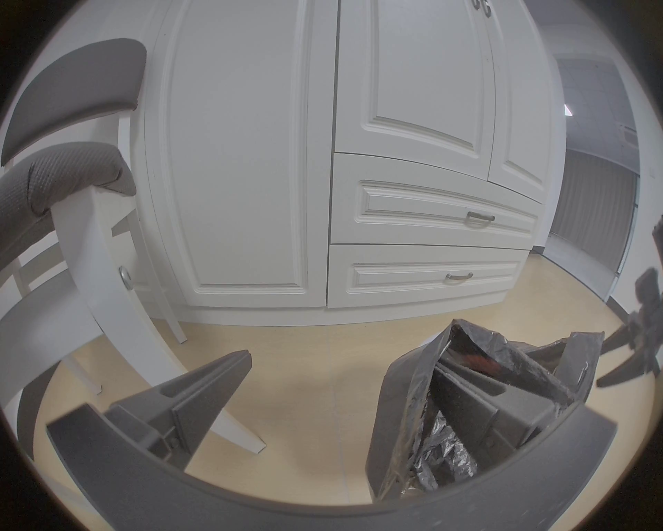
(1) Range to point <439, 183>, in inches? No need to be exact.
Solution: 13
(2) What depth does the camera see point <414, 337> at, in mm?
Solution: 475
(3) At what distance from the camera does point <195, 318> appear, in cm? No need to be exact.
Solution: 46
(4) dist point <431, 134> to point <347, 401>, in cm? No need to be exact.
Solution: 58
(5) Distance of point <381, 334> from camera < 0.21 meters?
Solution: No.
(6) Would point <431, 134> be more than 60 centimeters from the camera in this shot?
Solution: No.
